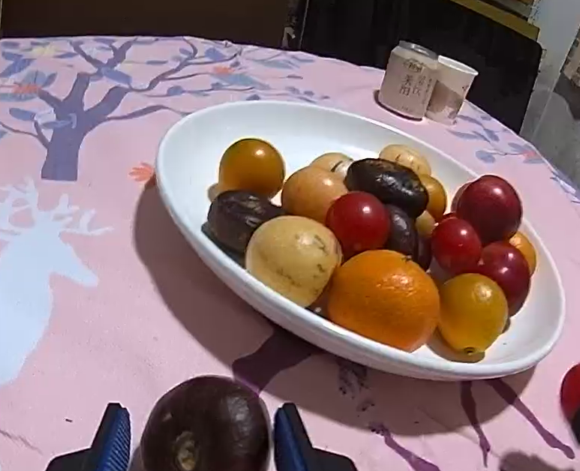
1. From where the camera sits, does the dark brown round fruit located at (206, 457) lie nearer than the surface at (531, 64)? (Y/N)
Y.
2. Next, the distance between the surface at (539, 113) and the surface at (380, 55).
~32.1 inches.
3. I want to know how far the surface at (524, 206) is from the camera.
~17.1 inches.
